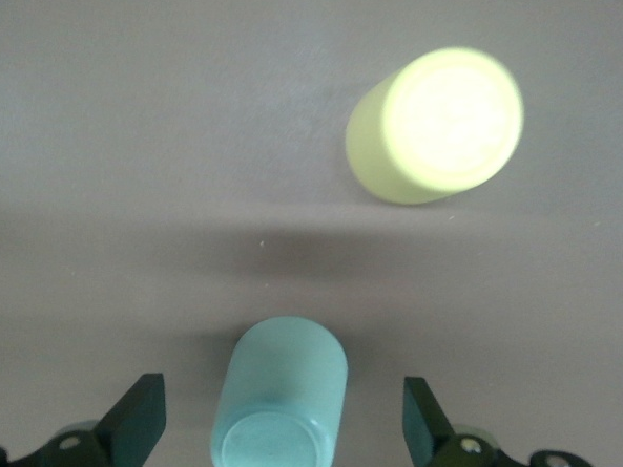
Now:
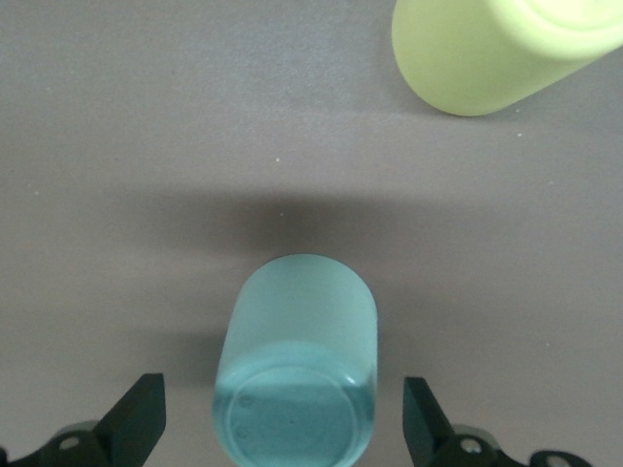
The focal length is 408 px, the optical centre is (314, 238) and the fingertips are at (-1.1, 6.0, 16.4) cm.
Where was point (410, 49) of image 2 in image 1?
[356, 162]
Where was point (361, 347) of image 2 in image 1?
[330, 398]
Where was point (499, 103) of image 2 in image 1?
[425, 200]
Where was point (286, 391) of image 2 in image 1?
[267, 432]
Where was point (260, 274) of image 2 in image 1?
[252, 333]
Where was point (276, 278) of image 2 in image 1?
[265, 339]
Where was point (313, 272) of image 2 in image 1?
[295, 334]
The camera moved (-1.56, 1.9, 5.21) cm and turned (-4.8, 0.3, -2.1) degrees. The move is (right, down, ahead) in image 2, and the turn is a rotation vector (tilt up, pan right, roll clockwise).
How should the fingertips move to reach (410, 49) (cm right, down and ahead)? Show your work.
In image 1: (356, 162)
Lens distortion: small
With the camera's turn undone = (356, 162) rotated by (4.8, -0.3, 2.1) degrees = (358, 128)
Shift in y = 128 − 49 = 79 px
Pixels from centre = 128 − 238 = -110 px
Depth = (focal length × move down − pixels from centre × move ahead) / shift = (408 × 1.9 − (-110) × 5.21) / 79 = (775.2 − (-573.1)) / 79 = 1348.3 / 79 = 17.1 cm
Right of the camera = (x − centre x) × depth / focal length = (410 − 314) × 17.1 / 408 = 4.0 cm
Down from the camera = (y − centre y) × depth / focal length = (49 − 238) × 17.1 / 408 = -7.9 cm
From the fingertips = (right, down, depth) − fingertips = (4.0, -7.9, 17.1) − (-1.1, 6.0, 16.4) = (5.1, -13.9, 0.7) cm
Between the fingers? no
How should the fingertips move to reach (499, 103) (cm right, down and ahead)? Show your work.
In image 1: (425, 200)
Lens distortion: small
With the camera's turn undone = (425, 200) rotated by (4.8, -0.3, 2.1) degrees = (426, 169)
Shift in x = 426 − 499 = -73 px
Pixels from centre = 426 − 314 = 112 px
Depth = (focal length × move right − pixels from centre × move ahead) / shift = (408 × (-1.56) − 112 × 5.21) / (-73) = (-636.48 − 583.52) / (-73) = -1220 / (-73) = 16.7 cm
Right of the camera = (x − centre x) × depth / focal length = (499 − 314) × 16.7 / 408 = 7.6 cm
Down from the camera = (y − centre y) × depth / focal length = (103 − 238) × 16.7 / 408 = -5.5 cm
From the fingertips = (right, down, depth) − fingertips = (7.6, -5.5, 16.7) − (-1.1, 6.0, 16.4) = (8.7, -11.5, 0.3) cm
Between the fingers? no
